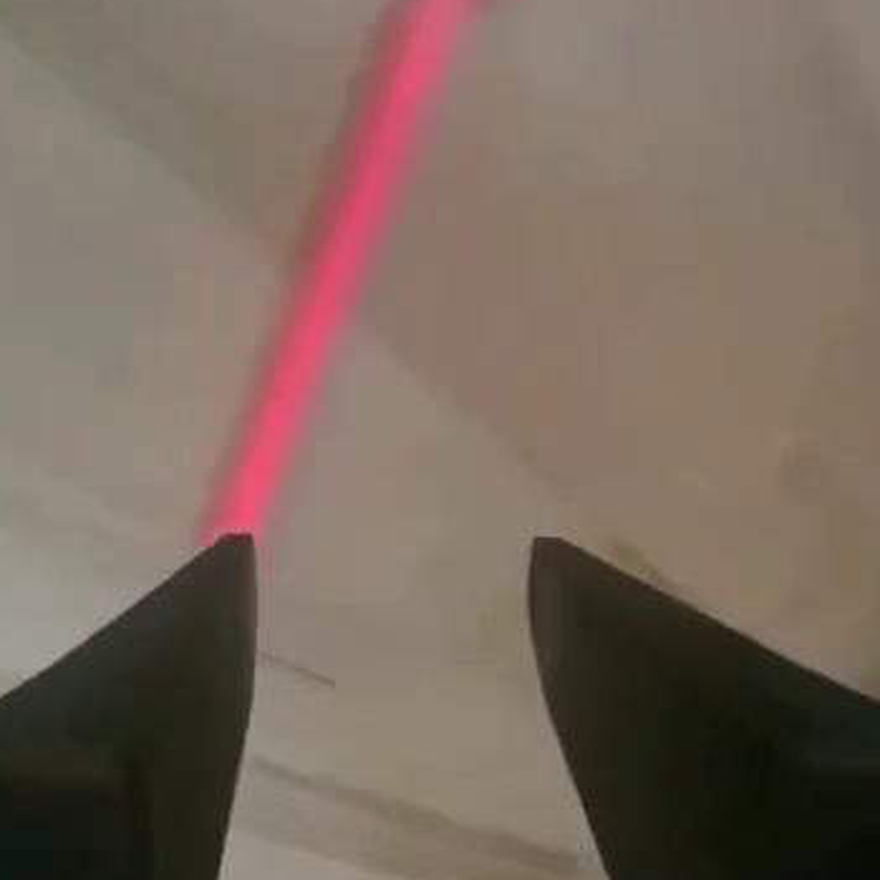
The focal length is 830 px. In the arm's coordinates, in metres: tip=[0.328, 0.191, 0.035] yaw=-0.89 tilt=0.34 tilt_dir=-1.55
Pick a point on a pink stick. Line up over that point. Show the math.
Pink stick: at (336, 260)
Spot straight below the gripper: (317, 407)
Offset right in the picture ≈ 0.003 m
Offset up in the picture ≈ 0.027 m
Picture right, in the arm's axes = (cos(yaw), sin(yaw)) = (cos(-0.89), sin(-0.89)) = (0.629, -0.777)
Picture up, in the arm's axes = (-sin(yaw), cos(yaw)) = (0.777, 0.629)
Move = offset right · picture right + offset up · picture up = 0.003 · (0.629, -0.777) + 0.027 · (0.777, 0.629) = (0.023, 0.015) m
Target = tip + move = (0.328, 0.191) + (0.023, 0.015) = (0.351, 0.206) m
Length of the move = √(0.023² + 0.015²) = 0.027 m
Lined up already (within 0.02 m)? 0.027 ≥ 0.02, so no
